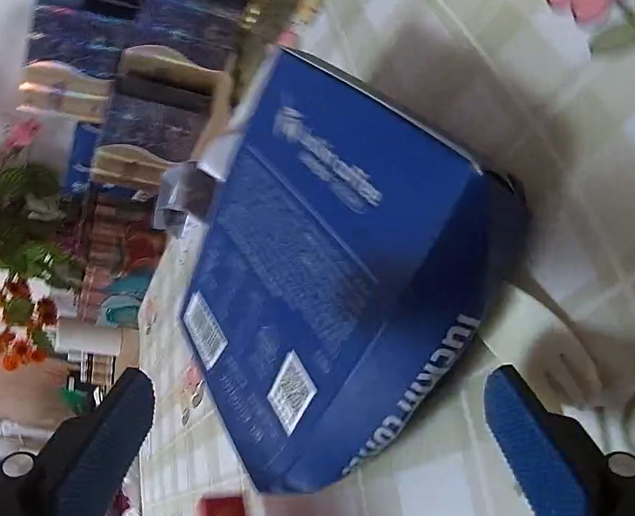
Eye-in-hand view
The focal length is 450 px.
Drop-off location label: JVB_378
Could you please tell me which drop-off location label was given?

The drop-off location label is JVB_378.

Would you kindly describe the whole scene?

The view is tilted, showing a blue printed box on a table covered with a pale checked cloth with floral decoration. A wooden fork lies near the box, and two blue-padded gripper fingers reach in from the edge. Flowers with green leaves, wooden-framed furniture and other household items fill the blurry background.

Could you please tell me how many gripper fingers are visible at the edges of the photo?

Two gripper fingers

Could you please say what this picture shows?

A blue box with white lettering lies on a checked tablecloth, between the two fingers of a gripper.

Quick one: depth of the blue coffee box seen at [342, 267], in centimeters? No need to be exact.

About 14 centimetres

